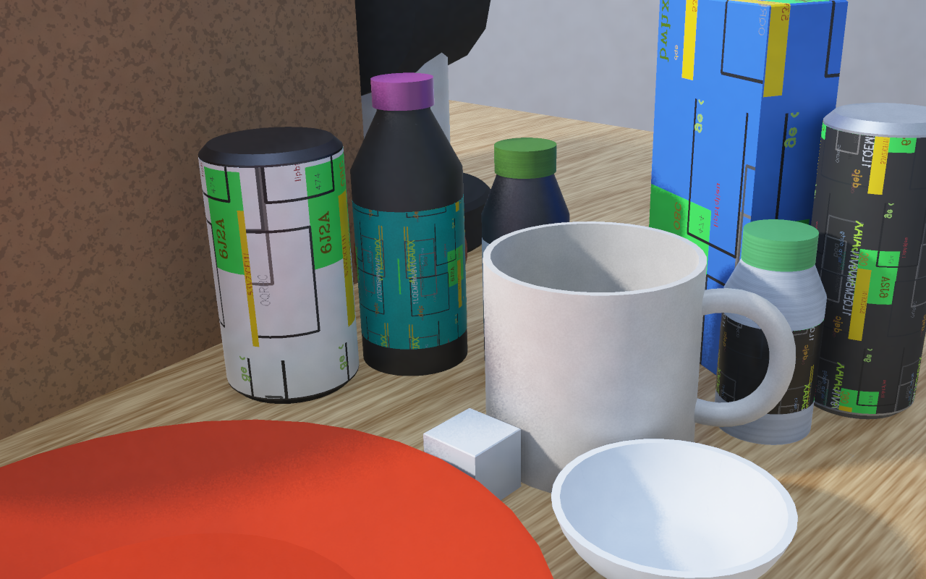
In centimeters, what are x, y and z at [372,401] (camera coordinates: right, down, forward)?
(-4.4, 5.4, 45.4)

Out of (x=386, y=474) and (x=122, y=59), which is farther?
(x=122, y=59)

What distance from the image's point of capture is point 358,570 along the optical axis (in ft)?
1.077

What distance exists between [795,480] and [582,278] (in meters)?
0.125

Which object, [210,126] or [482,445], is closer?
[482,445]

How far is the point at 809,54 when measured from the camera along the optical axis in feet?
1.328

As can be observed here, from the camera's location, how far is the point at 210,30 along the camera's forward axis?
0.475 m

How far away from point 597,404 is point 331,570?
115 millimetres

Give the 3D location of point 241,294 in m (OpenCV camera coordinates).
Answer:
(-0.101, 0.002, 0.432)

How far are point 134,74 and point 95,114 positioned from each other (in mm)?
28

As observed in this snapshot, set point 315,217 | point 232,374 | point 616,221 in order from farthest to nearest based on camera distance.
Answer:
point 616,221, point 232,374, point 315,217

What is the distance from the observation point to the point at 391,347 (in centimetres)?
47.4

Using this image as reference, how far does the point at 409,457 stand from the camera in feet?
1.198

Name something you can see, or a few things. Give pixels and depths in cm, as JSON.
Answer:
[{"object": "bottle", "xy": [409, 234], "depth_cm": 45.1}]

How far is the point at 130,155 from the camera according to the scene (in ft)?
1.487

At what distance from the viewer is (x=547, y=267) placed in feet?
1.401

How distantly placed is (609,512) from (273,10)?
31.8cm

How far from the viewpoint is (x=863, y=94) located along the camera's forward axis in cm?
260.4
